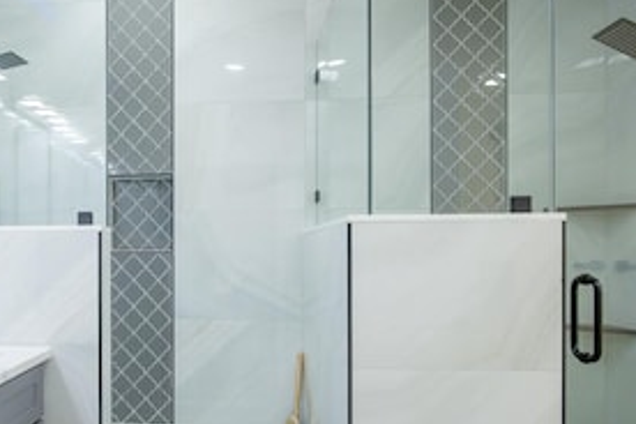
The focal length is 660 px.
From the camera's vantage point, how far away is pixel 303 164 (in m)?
3.33

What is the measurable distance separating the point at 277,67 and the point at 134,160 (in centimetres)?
84

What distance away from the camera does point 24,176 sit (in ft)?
7.68

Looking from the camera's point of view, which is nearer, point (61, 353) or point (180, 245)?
point (61, 353)

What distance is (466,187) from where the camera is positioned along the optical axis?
211cm

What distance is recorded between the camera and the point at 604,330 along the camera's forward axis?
2094 mm

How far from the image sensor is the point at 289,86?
3.36 meters

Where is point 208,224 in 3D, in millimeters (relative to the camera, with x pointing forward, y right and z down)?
(3242, -549, 64)

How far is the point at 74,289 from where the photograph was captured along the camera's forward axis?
2.16 metres

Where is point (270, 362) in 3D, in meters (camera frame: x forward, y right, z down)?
(3.23, -0.24, 0.74)

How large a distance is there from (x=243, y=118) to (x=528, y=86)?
4.92ft

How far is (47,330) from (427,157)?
1377mm

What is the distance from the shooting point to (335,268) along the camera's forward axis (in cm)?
213

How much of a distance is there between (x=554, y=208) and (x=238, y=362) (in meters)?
1.71

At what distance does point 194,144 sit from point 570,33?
1717 millimetres

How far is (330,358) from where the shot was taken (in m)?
2.23

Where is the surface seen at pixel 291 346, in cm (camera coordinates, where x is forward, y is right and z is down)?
(326, -14, 66)

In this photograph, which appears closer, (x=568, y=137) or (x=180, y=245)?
(x=568, y=137)

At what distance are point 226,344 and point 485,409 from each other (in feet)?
5.14

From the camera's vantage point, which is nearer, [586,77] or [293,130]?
[586,77]

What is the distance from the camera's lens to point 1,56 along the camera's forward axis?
2389 mm
